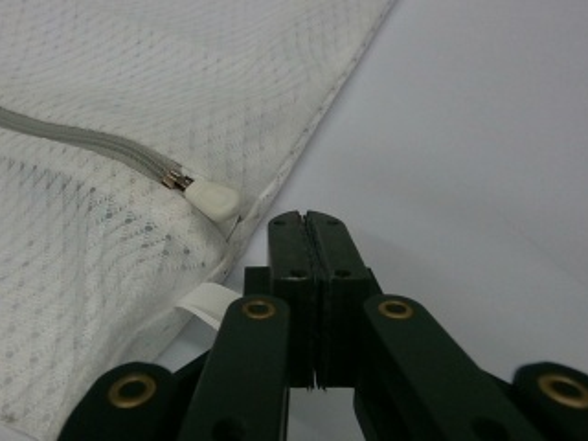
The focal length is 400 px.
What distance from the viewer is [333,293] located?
78 mm

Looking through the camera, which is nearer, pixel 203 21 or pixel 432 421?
pixel 432 421

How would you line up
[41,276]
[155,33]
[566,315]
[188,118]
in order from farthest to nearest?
1. [155,33]
2. [188,118]
3. [566,315]
4. [41,276]

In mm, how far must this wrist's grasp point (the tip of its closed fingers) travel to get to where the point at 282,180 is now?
42

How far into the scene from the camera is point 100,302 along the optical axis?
3.73 inches

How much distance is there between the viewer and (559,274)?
142 mm

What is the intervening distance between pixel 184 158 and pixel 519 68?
163 mm

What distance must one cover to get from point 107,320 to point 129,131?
84 millimetres

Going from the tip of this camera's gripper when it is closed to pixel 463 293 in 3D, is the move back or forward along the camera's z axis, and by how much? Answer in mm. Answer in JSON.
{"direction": "forward", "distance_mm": 22}

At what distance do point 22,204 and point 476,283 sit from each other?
15.1cm

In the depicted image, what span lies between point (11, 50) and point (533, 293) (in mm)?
231

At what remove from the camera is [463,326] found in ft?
0.425

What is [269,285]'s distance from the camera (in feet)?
0.283

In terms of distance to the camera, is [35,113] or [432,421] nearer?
[432,421]

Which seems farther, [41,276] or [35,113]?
[35,113]

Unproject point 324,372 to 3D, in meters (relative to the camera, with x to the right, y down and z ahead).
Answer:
(0.006, 0.030, 0.080)

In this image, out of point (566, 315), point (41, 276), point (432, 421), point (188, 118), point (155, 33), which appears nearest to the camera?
point (432, 421)

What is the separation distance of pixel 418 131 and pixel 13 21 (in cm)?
19.3

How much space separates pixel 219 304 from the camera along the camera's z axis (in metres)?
0.096

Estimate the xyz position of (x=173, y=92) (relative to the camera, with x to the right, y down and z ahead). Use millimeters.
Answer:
(-51, -54, 166)

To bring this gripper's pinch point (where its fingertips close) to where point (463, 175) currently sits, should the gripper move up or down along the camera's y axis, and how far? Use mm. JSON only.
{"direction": "up", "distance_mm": 24}

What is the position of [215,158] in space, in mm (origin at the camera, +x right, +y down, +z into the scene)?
(-29, -23, 148)

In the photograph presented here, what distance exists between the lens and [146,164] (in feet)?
0.433

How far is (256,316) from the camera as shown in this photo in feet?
0.231

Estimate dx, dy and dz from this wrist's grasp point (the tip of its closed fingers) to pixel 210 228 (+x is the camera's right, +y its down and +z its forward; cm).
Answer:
(-2.5, -0.4, 0.0)

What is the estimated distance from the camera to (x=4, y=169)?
0.139 metres

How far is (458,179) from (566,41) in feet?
0.385
